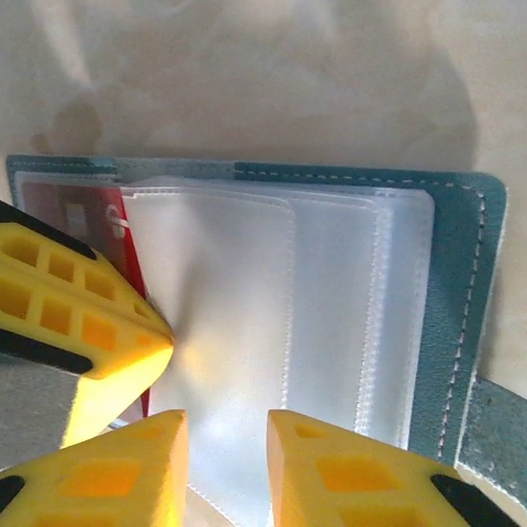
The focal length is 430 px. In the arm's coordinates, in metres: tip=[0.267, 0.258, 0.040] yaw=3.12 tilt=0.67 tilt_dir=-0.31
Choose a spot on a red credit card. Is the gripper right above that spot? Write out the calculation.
Red credit card: at (89, 213)
Where the gripper would land: (289, 378)
Gap right in the image ~ -0.075 m
Gap up in the image ~ 0.038 m
Image right, in the arm's axes = (cos(yaw), sin(yaw)) = (cos(3.12), sin(3.12)) = (-1.000, 0.022)
Image up, in the arm's axes = (-sin(yaw), cos(yaw)) = (-0.022, -1.000)
Move = gap right * image right + gap up * image up = -0.075 * (-1.000, 0.022) + 0.038 * (-0.022, -1.000) = (0.074, -0.040) m
Goal = tip + move = (0.267, 0.258) + (0.074, -0.040) = (0.341, 0.218) m
Length of the move = sqrt(0.074**2 + (-0.040)**2) = 0.084 m
Lined up (within 0.02 m)? 0.084 >= 0.02, so no
